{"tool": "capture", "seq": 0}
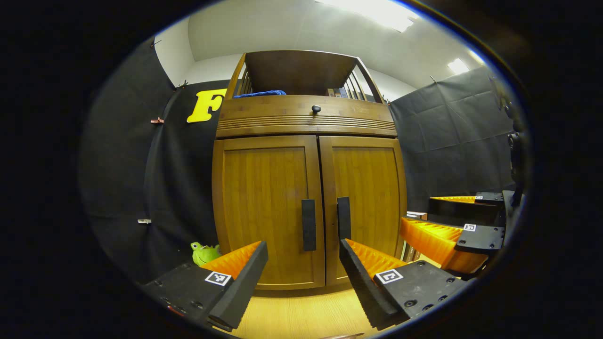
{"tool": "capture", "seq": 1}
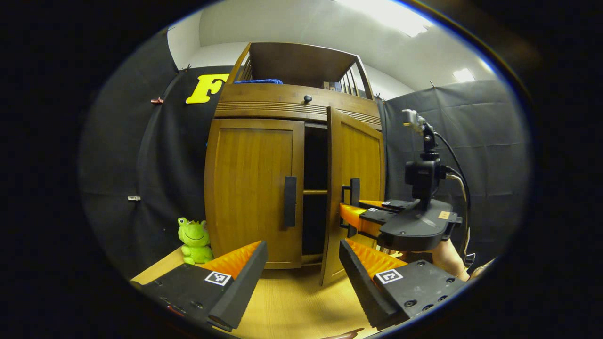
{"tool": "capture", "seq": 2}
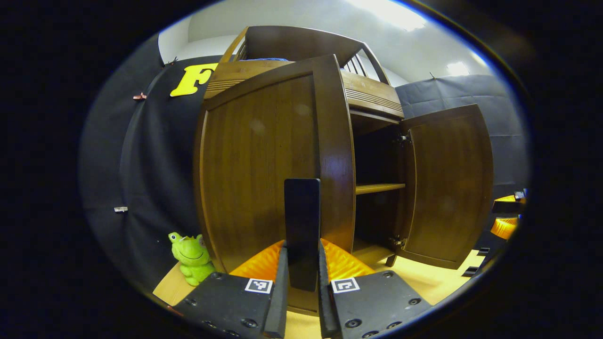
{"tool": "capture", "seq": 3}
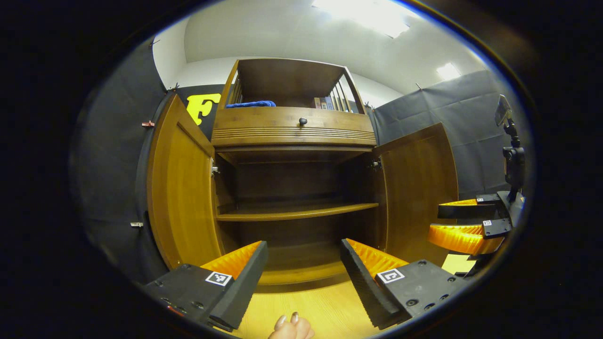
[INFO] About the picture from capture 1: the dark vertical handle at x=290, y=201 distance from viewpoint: 38 cm
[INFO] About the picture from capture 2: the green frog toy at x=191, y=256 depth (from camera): 29 cm
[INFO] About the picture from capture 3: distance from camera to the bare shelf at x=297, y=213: 43 cm
